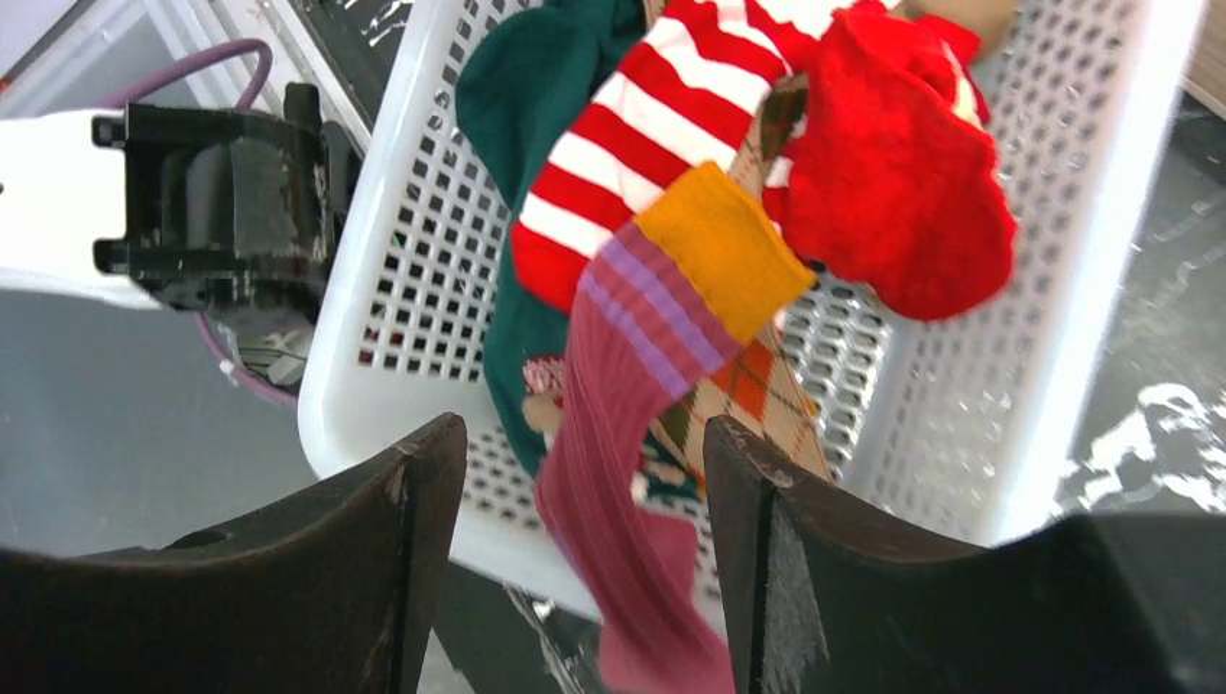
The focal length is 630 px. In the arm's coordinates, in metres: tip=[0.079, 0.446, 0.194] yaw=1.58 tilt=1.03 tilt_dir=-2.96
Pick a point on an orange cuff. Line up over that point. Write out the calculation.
Orange cuff: at (723, 246)
Where the gripper would land: (675, 431)
Gap right in the image: about 0.027 m
Gap up in the image: about 0.073 m
Image right, in the arm's axes = (cos(yaw), sin(yaw)) = (cos(1.58), sin(1.58)) = (-0.009, 1.000)
Image up, in the arm's axes = (-sin(yaw), cos(yaw)) = (-1.000, -0.009)
Move = gap right * image right + gap up * image up = 0.027 * (-0.009, 1.000) + 0.073 * (-1.000, -0.009) = (-0.073, 0.026) m
Goal = tip + move = (0.079, 0.446) + (-0.073, 0.026) = (0.006, 0.472) m
Length of the move = sqrt((-0.073)^2 + 0.026^2) = 0.077 m
Already lined up (within 0.02 m)? 0.077 >= 0.02, so no
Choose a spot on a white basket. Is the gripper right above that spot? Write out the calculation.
White basket: at (1099, 217)
Where the gripper would land: (675, 431)
Gap right in the image: about 0.143 m
Gap up in the image: about 0.063 m
Image right, in the arm's axes = (cos(yaw), sin(yaw)) = (cos(1.58), sin(1.58)) = (-0.009, 1.000)
Image up, in the arm's axes = (-sin(yaw), cos(yaw)) = (-1.000, -0.009)
Move = gap right * image right + gap up * image up = 0.143 * (-0.009, 1.000) + 0.063 * (-1.000, -0.009) = (-0.064, 0.142) m
Goal = tip + move = (0.079, 0.446) + (-0.064, 0.142) = (0.015, 0.588) m
Length of the move = sqrt((-0.064)^2 + 0.142^2) = 0.156 m
Lined up (within 0.02 m)? 0.156 >= 0.02, so no
